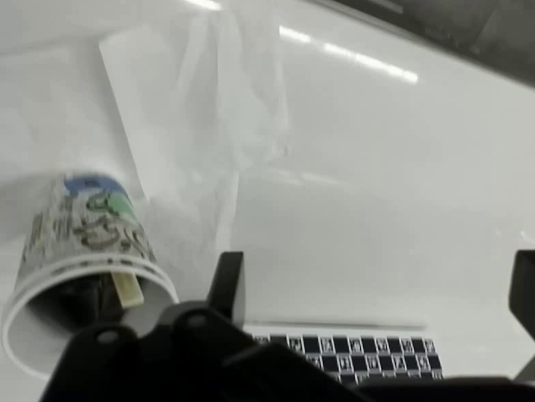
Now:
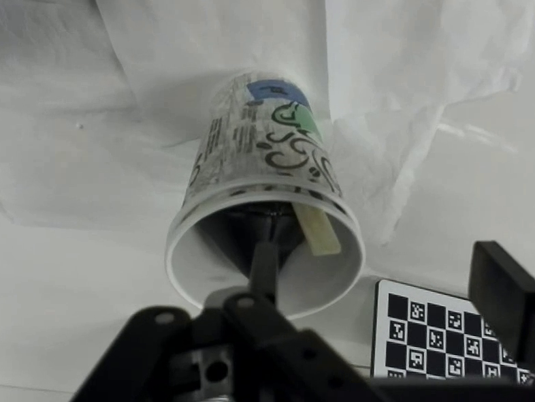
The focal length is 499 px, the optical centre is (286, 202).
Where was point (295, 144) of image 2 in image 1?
[107, 225]
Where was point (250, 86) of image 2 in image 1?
[66, 182]
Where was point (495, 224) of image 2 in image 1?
[306, 259]
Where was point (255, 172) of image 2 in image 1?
[72, 253]
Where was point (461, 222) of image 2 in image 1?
[278, 263]
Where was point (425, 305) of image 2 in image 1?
[267, 340]
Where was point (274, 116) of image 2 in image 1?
[88, 204]
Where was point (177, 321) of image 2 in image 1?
on the gripper
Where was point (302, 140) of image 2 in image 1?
[114, 220]
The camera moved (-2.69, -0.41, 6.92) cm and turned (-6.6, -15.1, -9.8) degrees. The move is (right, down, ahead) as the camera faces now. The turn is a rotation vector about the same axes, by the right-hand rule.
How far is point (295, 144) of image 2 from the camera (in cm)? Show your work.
Same point in image 1: (107, 225)
Lens distortion: small
Corrected for the turn = (107, 225) rotated by (6.6, 15.1, 9.8) degrees = (248, 149)
Disparity in x = 248 - 295 = -47 px
Pixels from centre = 248 - 286 = -38 px
Depth = (focal length * move right - pixels from centre * move ahead) / disparity = (499 * (-2.69) - (-38) * 6.92) / (-47) = (-1342.31 - (-262.96)) / (-47) = -1079.35 / (-47) = 23.0 cm
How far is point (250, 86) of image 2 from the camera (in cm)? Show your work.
Same point in image 1: (66, 182)
Lens distortion: small
Corrected for the turn = (66, 182) rotated by (6.6, 15.1, 9.8) degrees = (218, 103)
Disparity in x = 218 - 250 = -32 px
Pixels from centre = 218 - 286 = -68 px
Depth = (focal length * move right - pixels from centre * move ahead) / disparity = (499 * (-2.69) - (-68) * 6.92) / (-32) = (-1342.31 - (-470.56)) / (-32) = -871.75 / (-32) = 27.2 cm
